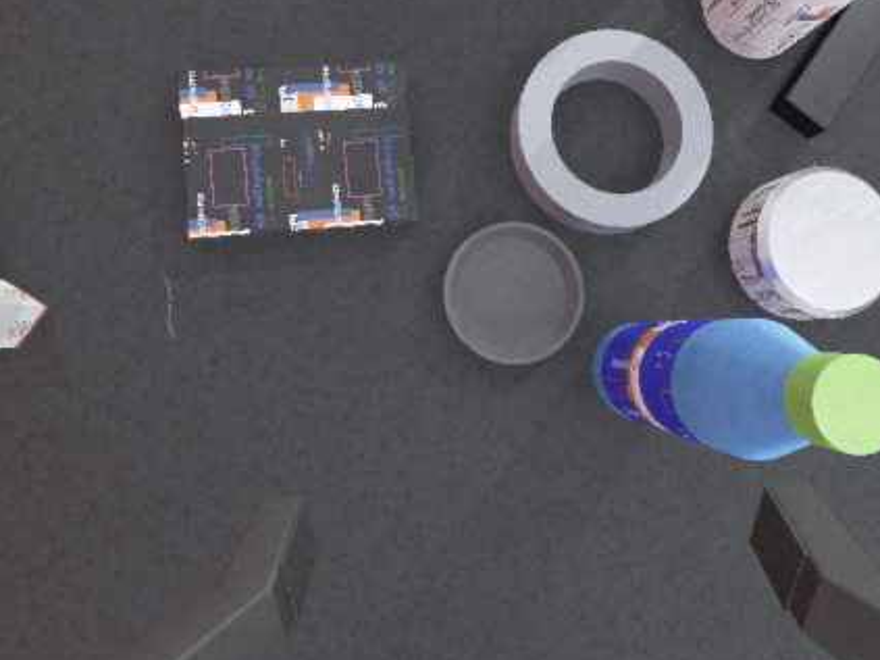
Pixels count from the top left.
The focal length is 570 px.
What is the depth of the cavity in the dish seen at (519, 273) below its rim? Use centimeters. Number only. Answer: 0.9
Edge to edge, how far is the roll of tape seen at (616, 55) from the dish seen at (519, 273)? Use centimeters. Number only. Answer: 1.2
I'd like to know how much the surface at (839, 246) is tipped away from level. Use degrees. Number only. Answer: 0
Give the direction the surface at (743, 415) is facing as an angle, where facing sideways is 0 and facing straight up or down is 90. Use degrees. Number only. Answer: 24
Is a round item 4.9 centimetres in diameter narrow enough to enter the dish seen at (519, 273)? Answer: Yep.
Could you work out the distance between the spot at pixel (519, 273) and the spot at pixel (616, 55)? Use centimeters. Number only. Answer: 13.4
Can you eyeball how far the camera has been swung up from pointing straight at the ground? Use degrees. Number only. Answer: 4
